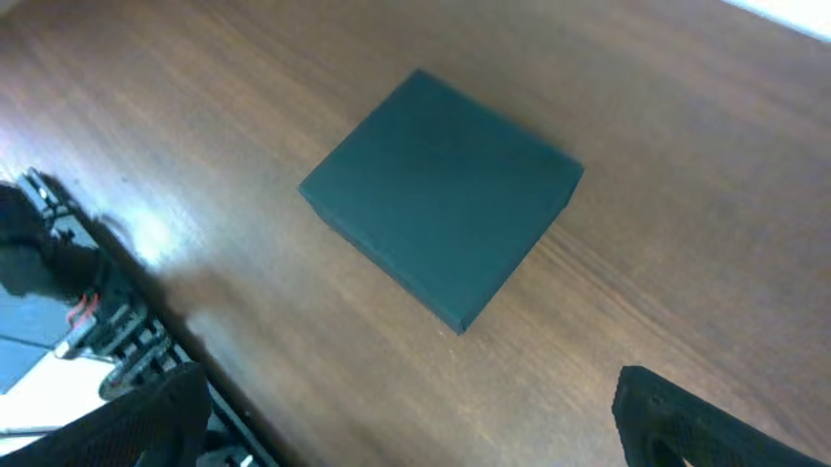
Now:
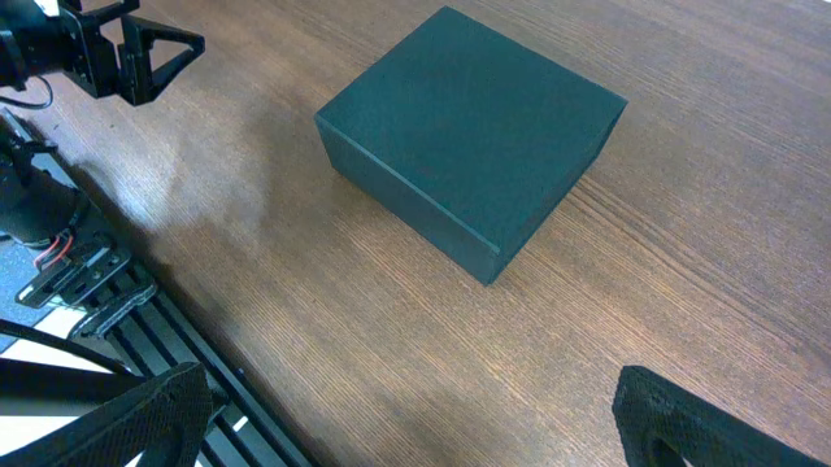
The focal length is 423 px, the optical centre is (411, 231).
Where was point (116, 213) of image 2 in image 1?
[133, 266]
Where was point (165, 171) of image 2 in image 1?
[173, 225]
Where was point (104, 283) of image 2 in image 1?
[127, 336]
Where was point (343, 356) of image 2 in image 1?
[334, 400]
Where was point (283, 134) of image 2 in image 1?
[277, 186]
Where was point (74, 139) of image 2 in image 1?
[93, 193]
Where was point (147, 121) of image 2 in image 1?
[155, 174]
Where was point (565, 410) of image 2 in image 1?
[527, 450]
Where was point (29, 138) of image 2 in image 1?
[54, 198]
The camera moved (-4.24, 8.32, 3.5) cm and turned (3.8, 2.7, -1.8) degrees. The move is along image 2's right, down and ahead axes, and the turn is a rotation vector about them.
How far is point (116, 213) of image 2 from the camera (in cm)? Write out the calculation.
In image 1: (133, 266)
Lens distortion: small
With the camera's turn undone = (133, 266) rotated by (-3.8, -2.7, 1.8) degrees = (100, 287)
Shift in y = 287 - 213 = 74 px
Pixels from centre = 287 - 231 = 56 px
Depth = (focal length * move down - pixels from centre * move ahead) / shift = (423 * 8.32 - 56 * 3.5) / 74 = (3519.36 - 196) / 74 = 3323.36 / 74 = 44.9 cm
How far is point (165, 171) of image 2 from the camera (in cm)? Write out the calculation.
In image 1: (173, 225)
Lens distortion: small
With the camera's turn undone = (173, 225) rotated by (-3.8, -2.7, 1.8) degrees = (146, 245)
Shift in y = 245 - 171 = 74 px
Pixels from centre = 245 - 231 = 14 px
Depth = (focal length * move down - pixels from centre * move ahead) / shift = (423 * 8.32 - 14 * 3.5) / 74 = (3519.36 - 49) / 74 = 3470.36 / 74 = 46.9 cm
